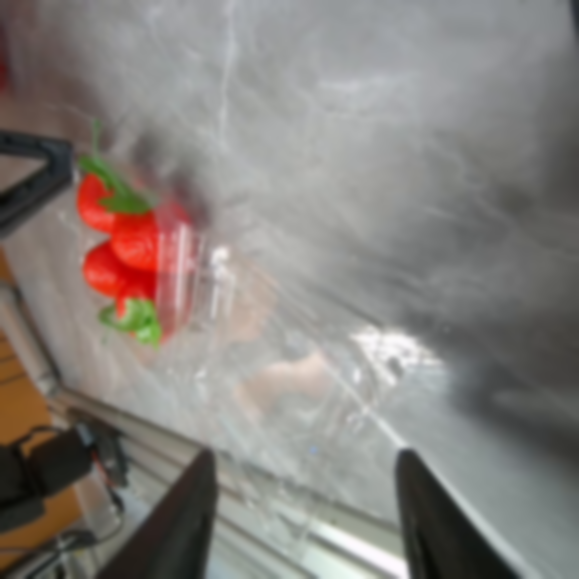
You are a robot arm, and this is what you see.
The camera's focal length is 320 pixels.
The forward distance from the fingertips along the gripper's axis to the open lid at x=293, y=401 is two inches.
